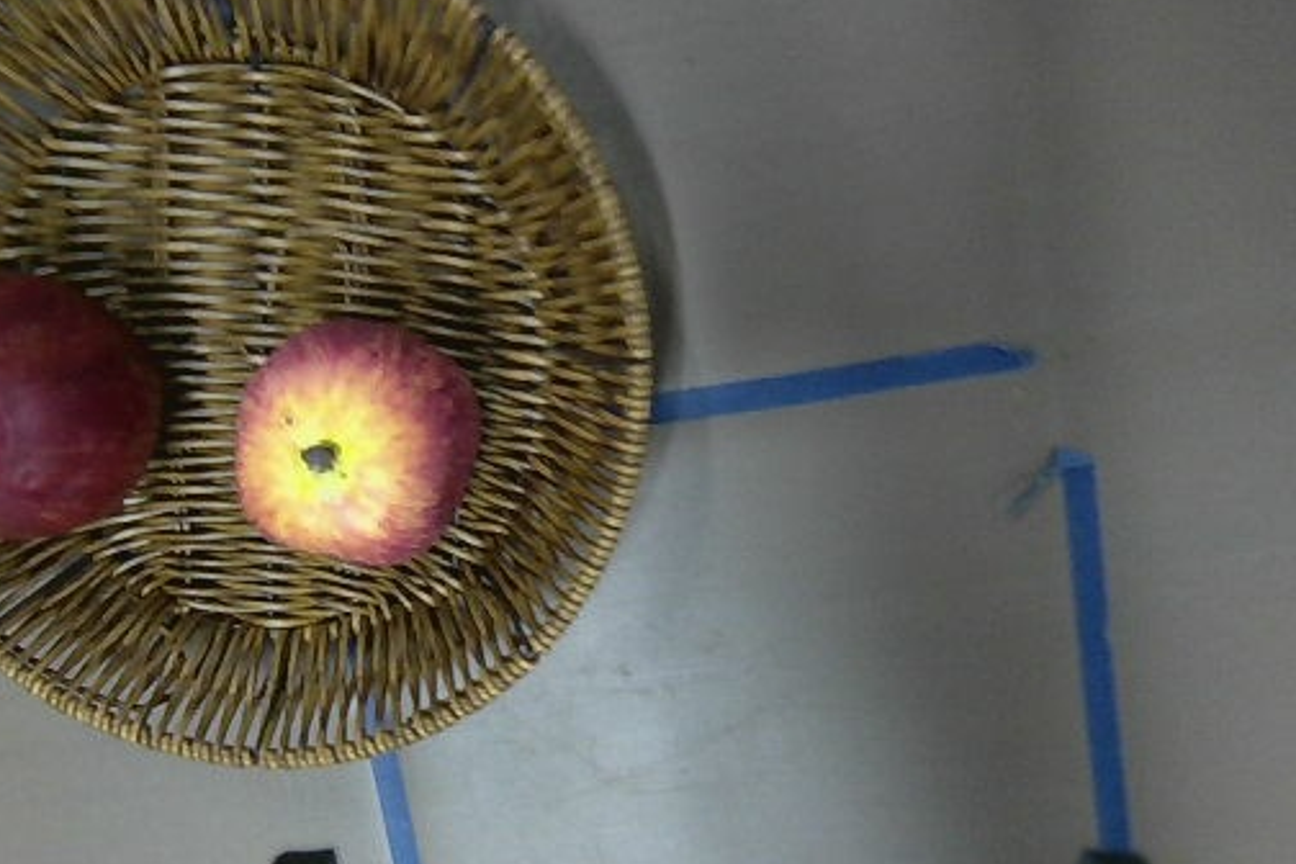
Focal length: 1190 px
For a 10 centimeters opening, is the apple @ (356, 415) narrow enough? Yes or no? Yes.
